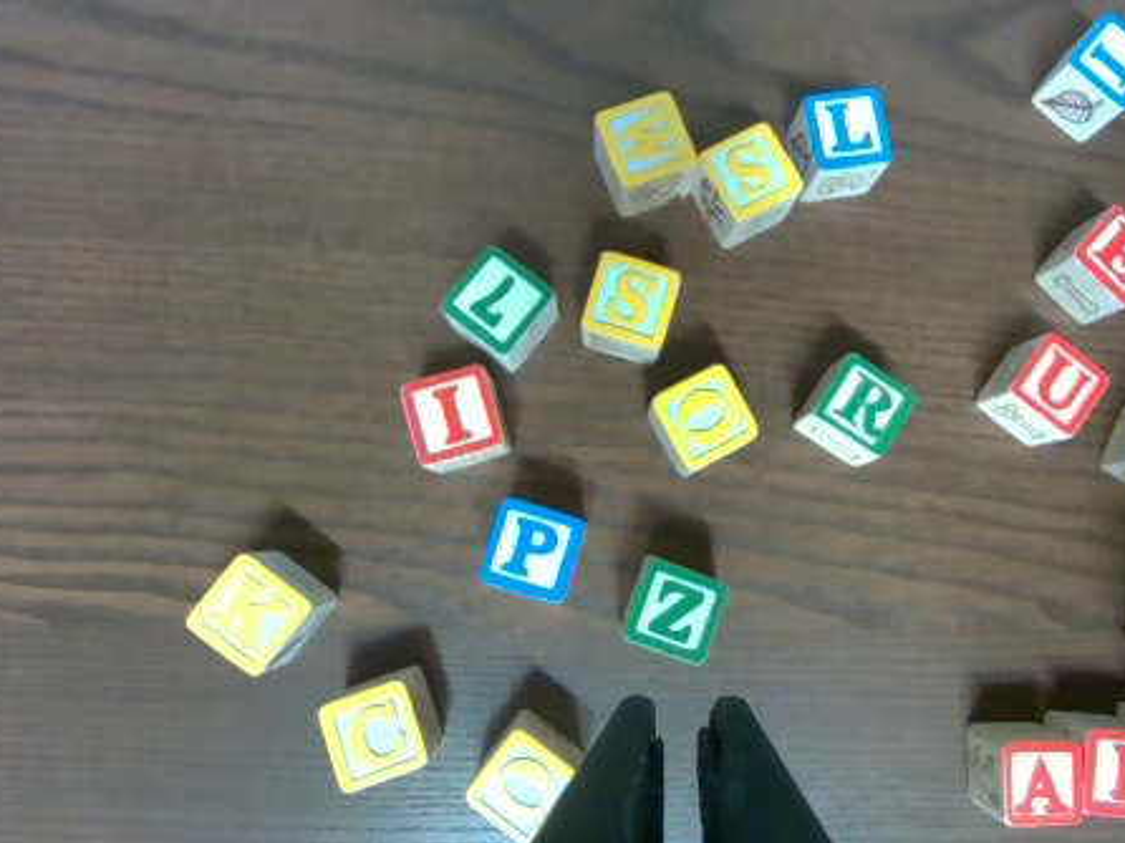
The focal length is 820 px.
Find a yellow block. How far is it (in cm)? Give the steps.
Pixel: (750, 167)
Edges: (732, 136), (768, 208)
Apparent size = sqrt((768 - 732)**2 + (208 - 136)**2) = 80 px
True size ~ 3.0 cm
Distance = focal length * true size / apparent size = 820 * 3.0 / 80 = 30.8 cm
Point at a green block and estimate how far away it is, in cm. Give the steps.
Pixel: (677, 601)
Edges: (631, 595), (716, 626)
Apparent size = sqrt((716 - 631)**2 + (626 - 595)**2) = 90 px
True size ~ 3.1 cm
Distance = focal length * true size / apparent size = 820 * 3.1 / 90 = 28.2 cm
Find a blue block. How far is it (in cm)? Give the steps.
Pixel: (536, 541)
Edges: (490, 538), (577, 565)
Apparent size = sqrt((577 - 490)**2 + (565 - 538)**2) = 91 px
True size ~ 3.1 cm
Distance = focal length * true size / apparent size = 820 * 3.1 / 91 = 27.9 cm
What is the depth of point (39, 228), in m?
0.304
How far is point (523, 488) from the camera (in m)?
0.312
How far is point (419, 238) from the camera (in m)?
0.318
